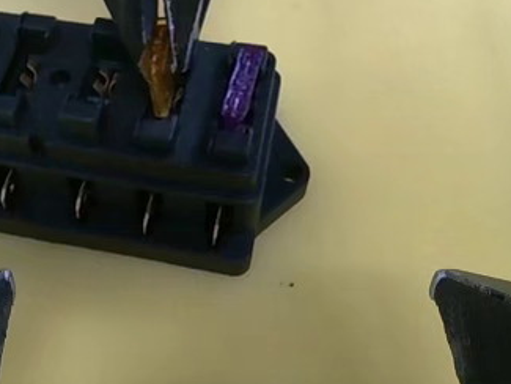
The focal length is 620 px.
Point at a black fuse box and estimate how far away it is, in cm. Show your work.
Location: (0, 121)
Endpoints: (56, 242), (96, 20)
Size in the image = sqrt((96 - 56)^2 + (242 - 20)^2) = 226 px
Real size: about 4.8 cm
Depth = focal length * real size / size in the image = 620 * 4.8 / 226 = 13.2 cm
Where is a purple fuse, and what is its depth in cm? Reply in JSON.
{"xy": [252, 55], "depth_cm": 12.3}
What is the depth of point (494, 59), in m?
0.17
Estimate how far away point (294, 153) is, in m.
0.14
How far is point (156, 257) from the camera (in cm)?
13.8
